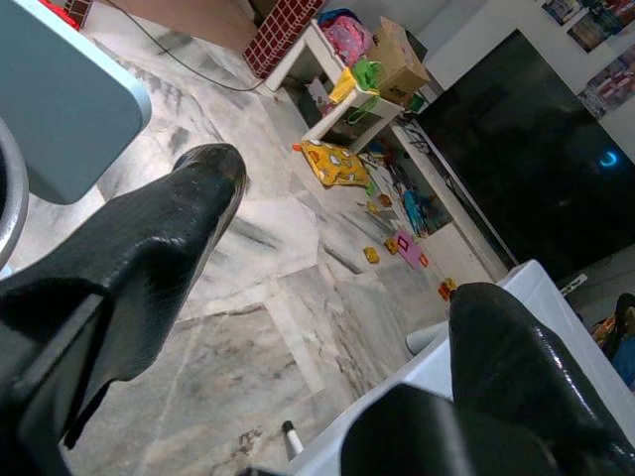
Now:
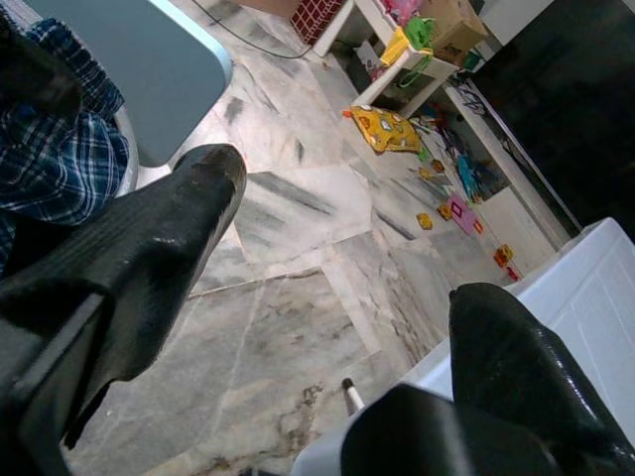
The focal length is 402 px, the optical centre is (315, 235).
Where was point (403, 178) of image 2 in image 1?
[351, 212]
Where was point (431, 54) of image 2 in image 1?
[377, 94]
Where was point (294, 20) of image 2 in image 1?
[246, 54]
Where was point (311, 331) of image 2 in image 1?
[250, 371]
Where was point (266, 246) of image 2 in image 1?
[206, 281]
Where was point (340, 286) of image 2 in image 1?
[284, 322]
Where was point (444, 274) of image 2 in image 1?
[390, 308]
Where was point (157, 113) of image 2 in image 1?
[68, 147]
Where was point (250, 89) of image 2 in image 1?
[197, 120]
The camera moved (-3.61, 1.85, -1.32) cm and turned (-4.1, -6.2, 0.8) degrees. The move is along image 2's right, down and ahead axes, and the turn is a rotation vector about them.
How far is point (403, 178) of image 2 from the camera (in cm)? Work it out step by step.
Match in image 1: (351, 212)
Lens distortion: small
Without the rotation = (351, 212) rotated by (4.1, 6.2, -0.8) degrees = (395, 182)
Shift in x = 395 - 403 = -8 px, too small to triangulate
Depth ~ 171.5 cm
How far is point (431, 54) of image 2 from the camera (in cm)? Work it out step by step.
Match in image 1: (377, 94)
Lens distortion: small
Without the rotation = (377, 94) rotated by (4.1, 6.2, -0.8) degrees = (423, 56)
Shift in x = 423 - 431 = -8 px, too small to triangulate
Depth ~ 160.1 cm
